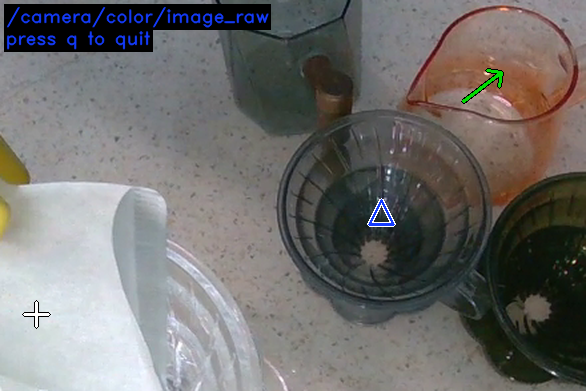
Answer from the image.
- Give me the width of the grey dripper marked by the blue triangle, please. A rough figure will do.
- 105 millimetres
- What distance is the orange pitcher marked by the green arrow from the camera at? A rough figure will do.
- 342 millimetres
